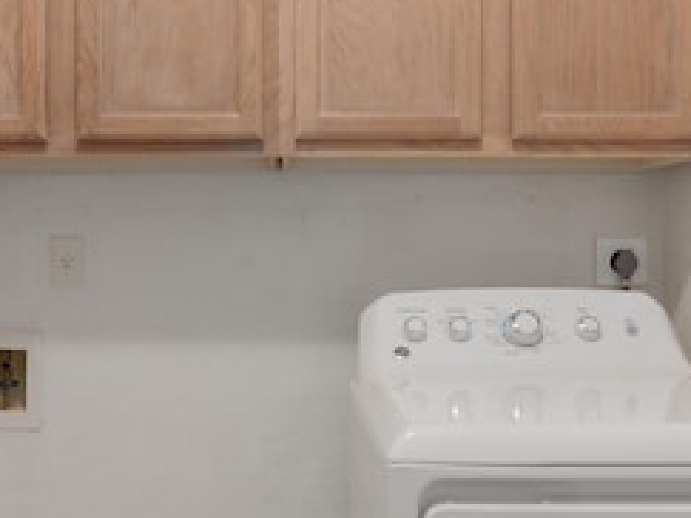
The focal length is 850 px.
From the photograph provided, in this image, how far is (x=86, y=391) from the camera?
1.86 metres

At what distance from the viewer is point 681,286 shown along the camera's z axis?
1886mm

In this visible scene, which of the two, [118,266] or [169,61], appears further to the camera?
[118,266]

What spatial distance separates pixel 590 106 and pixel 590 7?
0.18 m

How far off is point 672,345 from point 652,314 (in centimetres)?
7

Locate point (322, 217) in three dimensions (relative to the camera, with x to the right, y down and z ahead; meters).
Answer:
(-0.06, -0.09, 1.90)

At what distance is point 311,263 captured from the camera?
1.90 meters

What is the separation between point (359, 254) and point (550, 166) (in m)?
0.45

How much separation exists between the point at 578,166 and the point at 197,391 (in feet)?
3.17

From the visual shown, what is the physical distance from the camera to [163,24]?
1552mm

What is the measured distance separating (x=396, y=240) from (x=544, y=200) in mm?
341

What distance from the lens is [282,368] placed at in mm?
1896

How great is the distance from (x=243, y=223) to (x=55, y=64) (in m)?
0.54

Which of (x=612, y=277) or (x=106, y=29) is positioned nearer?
(x=106, y=29)

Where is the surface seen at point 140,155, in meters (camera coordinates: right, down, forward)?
(-0.39, -0.20, 1.58)

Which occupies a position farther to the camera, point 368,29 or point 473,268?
point 473,268

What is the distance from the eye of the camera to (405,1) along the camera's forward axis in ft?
5.18

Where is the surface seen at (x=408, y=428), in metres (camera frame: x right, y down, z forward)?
(0.07, 0.21, 1.09)

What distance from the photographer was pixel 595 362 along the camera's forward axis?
168 centimetres

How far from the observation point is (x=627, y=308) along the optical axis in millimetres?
1732

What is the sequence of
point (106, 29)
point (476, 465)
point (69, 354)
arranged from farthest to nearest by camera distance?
1. point (69, 354)
2. point (106, 29)
3. point (476, 465)

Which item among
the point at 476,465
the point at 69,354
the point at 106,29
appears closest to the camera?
the point at 476,465

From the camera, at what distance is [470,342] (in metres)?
1.67
